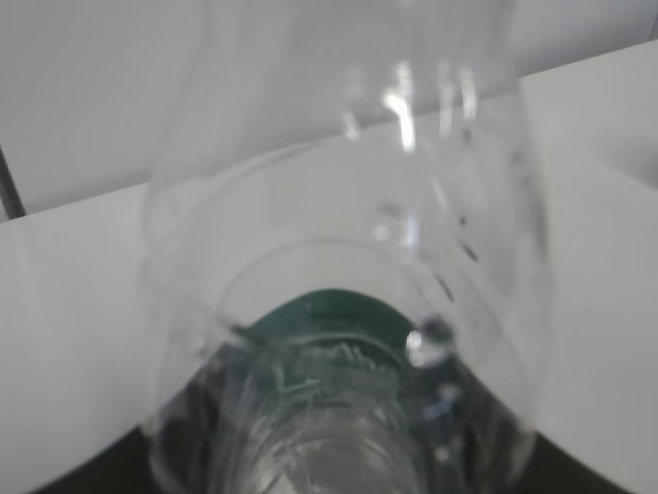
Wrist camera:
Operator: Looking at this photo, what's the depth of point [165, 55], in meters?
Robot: 0.276 m
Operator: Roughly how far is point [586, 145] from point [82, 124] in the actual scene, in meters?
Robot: 0.337 m
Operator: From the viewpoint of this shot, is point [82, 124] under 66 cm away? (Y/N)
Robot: Y
